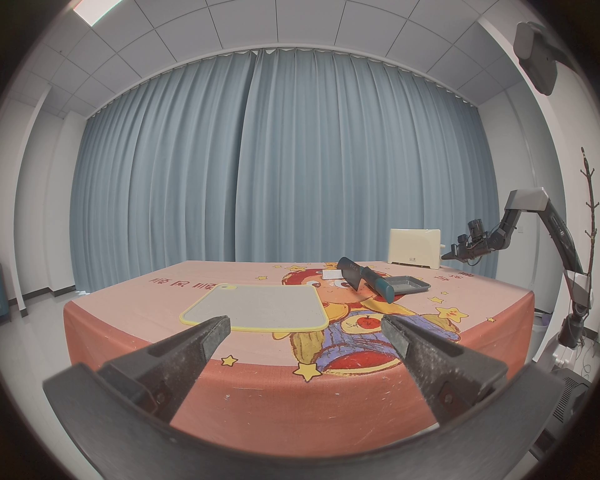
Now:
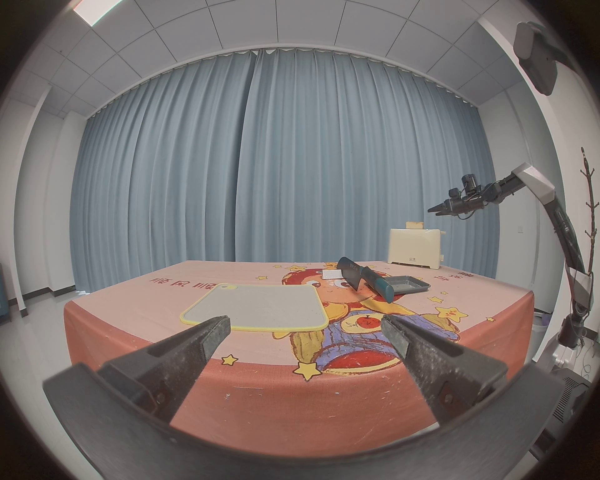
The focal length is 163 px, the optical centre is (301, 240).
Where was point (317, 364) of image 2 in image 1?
[317, 364]
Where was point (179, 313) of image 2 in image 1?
[179, 314]
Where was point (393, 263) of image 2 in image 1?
[394, 263]
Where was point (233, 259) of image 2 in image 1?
[233, 259]
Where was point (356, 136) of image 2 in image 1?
[356, 135]
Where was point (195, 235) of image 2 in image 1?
[195, 235]
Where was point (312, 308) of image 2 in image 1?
[312, 309]
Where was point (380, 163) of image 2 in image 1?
[380, 163]
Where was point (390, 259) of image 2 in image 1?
[390, 259]
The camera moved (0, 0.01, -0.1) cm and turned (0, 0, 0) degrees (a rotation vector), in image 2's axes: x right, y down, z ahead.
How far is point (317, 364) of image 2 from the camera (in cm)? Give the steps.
In image 1: (317, 364)
Lens distortion: too large to triangulate
Depth ≈ 15.6 cm
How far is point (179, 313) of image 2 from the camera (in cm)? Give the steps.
In image 1: (179, 314)
Lens distortion: too large to triangulate
Depth ≈ 23.7 cm
